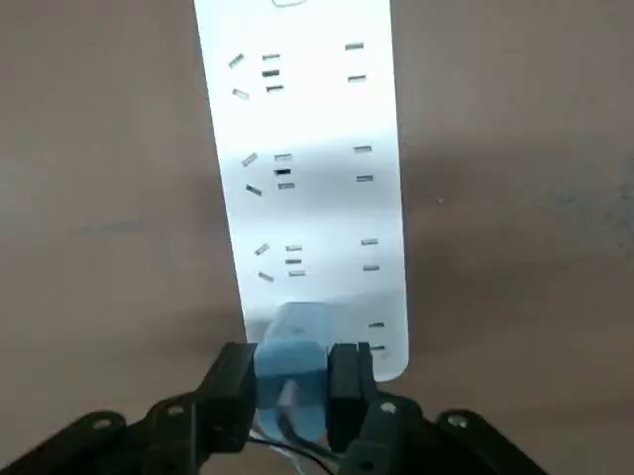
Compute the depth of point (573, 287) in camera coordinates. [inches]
Maybe 7.8 in.
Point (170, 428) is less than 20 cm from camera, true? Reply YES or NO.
YES
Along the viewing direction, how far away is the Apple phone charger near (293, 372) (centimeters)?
Its depth is about 13.2 cm.
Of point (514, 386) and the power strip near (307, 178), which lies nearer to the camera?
The power strip near (307, 178) is closest.
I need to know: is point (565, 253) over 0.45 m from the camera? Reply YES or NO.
NO
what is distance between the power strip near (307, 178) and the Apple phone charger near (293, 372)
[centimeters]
Just about 8.3 cm.
